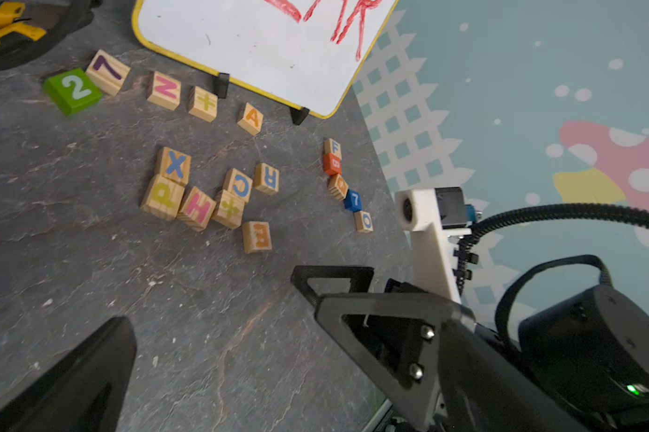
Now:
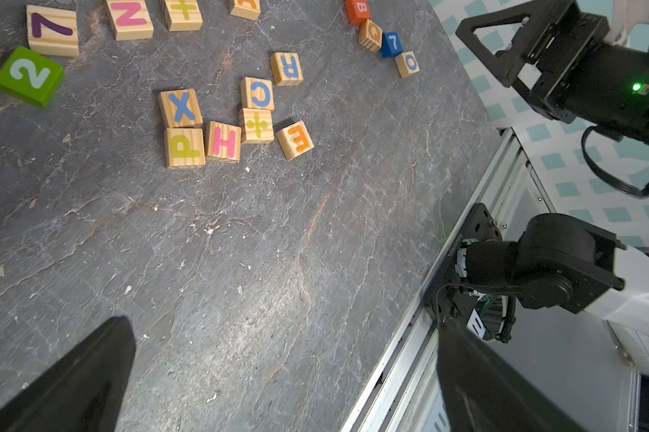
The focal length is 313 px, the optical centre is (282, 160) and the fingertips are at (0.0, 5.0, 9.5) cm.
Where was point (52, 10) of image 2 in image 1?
[114, 60]
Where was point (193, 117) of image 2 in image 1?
[181, 176]
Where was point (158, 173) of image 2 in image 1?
[130, 208]
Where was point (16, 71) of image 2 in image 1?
[67, 81]
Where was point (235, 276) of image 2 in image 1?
[157, 343]
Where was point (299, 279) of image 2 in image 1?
[218, 380]
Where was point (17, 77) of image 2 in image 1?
[65, 85]
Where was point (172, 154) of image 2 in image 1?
[151, 196]
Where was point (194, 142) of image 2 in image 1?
[174, 195]
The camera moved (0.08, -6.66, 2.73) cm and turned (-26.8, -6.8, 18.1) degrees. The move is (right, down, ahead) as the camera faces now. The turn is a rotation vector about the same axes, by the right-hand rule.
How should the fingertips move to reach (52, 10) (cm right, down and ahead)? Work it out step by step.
Match in image 1: (114, 60)
Lens distortion: small
Without the rotation = (114, 60) rotated by (26.8, 6.8, -18.1) degrees = (72, -55)
Disparity in y = -55 - 10 = -65 px
Pixels from centre = -55 - 160 = -215 px
Depth = (focal length * move down - pixels from centre * move ahead) / disparity = (313 * (-6.66) - (-215) * 2.73) / (-65) = (-2084.58 - (-586.95)) / (-65) = -1497.63 / (-65) = 23.0 cm
Right of the camera: about -17.0 cm
Down from the camera: about -10.2 cm
Offset = (right, down, depth) - fingertips = (-17.0, -10.2, 23.0) - (0.0, 5.0, 9.5) = (-17.0, -15.2, 13.5) cm
Between the fingers? no
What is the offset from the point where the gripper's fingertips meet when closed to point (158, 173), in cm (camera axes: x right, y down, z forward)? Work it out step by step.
Match in image 1: (130, 208)
Lens distortion: small
Without the rotation = (130, 208) rotated by (26.8, 6.8, -18.1) degrees = (171, 100)
Disparity in y = 100 - 173 = -73 px
Pixels from centre = 100 - 160 = -60 px
Depth = (focal length * move down - pixels from centre * move ahead) / disparity = (313 * (-6.66) - (-60) * 2.73) / (-73) = (-2084.58 - (-163.8)) / (-73) = -1920.78 / (-73) = 26.3 cm
Right of the camera = (x - centre x) * depth / focal length = (158 - 282) * 26.3 / 313 = -10.4 cm
Down from the camera = (y - centre y) * depth / focal length = (173 - 160) * 26.3 / 313 = 1.1 cm
Offset = (right, down, depth) - fingertips = (-10.4, 1.1, 26.3) - (0.0, 5.0, 9.5) = (-10.4, -3.9, 16.8) cm
Between the fingers? no
